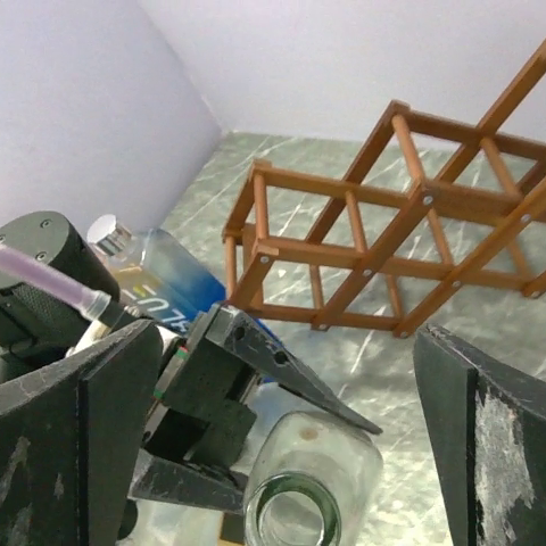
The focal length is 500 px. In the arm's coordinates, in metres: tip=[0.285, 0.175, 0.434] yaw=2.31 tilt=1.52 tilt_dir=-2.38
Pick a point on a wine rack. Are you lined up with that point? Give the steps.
Wine rack: at (425, 195)
Going straight down, the gripper lands at: (474, 541)
Offset right in the picture: about 0.035 m (measured parallel to the ground, though from here the point appears left of the landing spot)
Offset up in the picture: about 0.228 m
Picture right, in the arm's axes = (cos(yaw), sin(yaw)) = (cos(2.31), sin(2.31)) = (-0.674, 0.739)
Picture up, in the arm's axes = (-sin(yaw), cos(yaw)) = (-0.739, -0.674)
Move = offset right * picture right + offset up * picture up = 0.035 * (-0.674, 0.739) + 0.228 * (-0.739, -0.674) = (-0.192, -0.128) m
Goal = tip + move = (0.285, 0.175) + (-0.192, -0.128) = (0.093, 0.047) m
Length of the move = sqrt((-0.192)^2 + (-0.128)^2) = 0.231 m
Lined up (within 0.02 m)? 0.231 >= 0.02, so no
